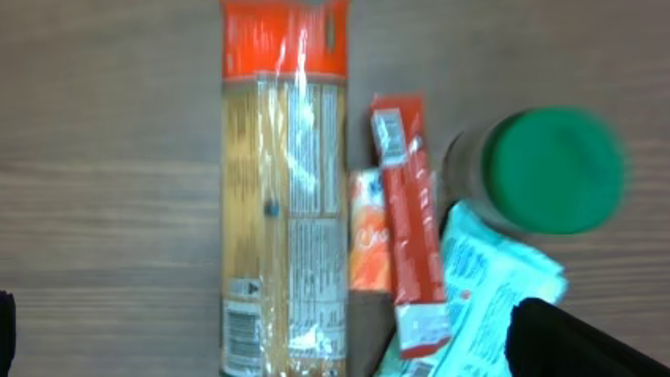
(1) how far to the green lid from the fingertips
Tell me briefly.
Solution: Roughly 8.7 in.
